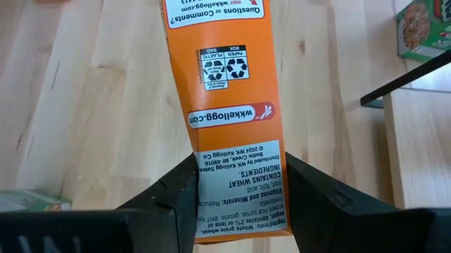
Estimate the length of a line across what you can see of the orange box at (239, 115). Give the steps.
Real size ≈ 3.6 cm
Edges: (185, 121), (280, 112)
Size in the image = √((280 - 185)² + (121 - 112)²) = 95 px
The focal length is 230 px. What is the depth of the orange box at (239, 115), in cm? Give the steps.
Depth = focal length · real size / size in the image = 230 · 3.6 / 95 = 8.7 cm
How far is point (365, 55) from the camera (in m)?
0.305
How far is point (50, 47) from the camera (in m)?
0.267
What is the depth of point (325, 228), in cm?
6.6
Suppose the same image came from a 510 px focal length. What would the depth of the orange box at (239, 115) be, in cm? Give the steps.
Depth = focal length · real size / size in the image = 510 · 3.6 / 95 = 19.3 cm
